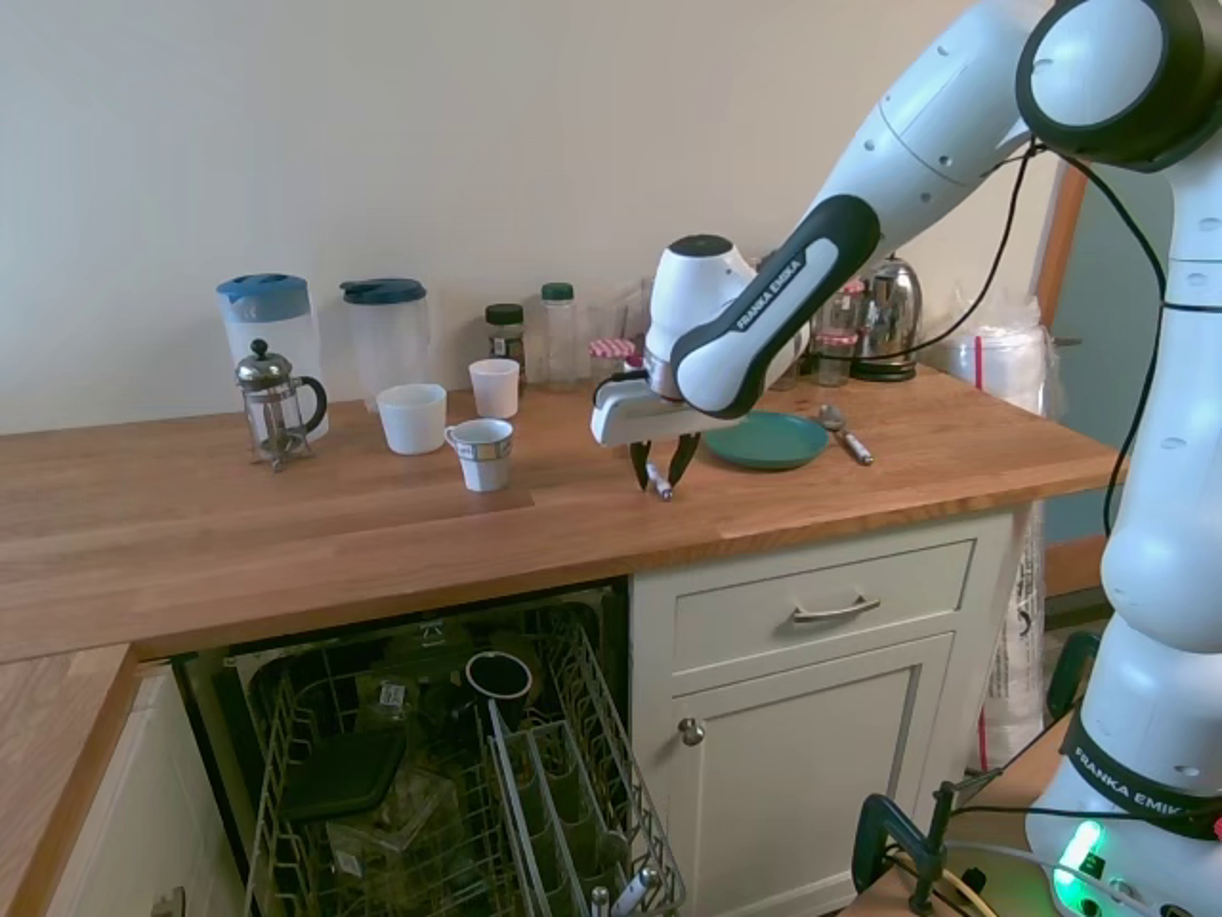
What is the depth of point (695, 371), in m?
0.733
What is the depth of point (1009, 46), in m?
0.530
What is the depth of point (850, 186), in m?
0.622
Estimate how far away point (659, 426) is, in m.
0.938
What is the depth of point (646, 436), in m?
0.941
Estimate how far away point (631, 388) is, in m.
0.899
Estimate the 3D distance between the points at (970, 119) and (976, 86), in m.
0.022
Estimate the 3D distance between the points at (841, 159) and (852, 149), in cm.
1.3
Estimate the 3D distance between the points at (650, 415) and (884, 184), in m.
0.392
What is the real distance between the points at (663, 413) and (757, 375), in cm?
22.5
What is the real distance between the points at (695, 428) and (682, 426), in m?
0.021
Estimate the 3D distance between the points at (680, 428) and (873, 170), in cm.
41.0
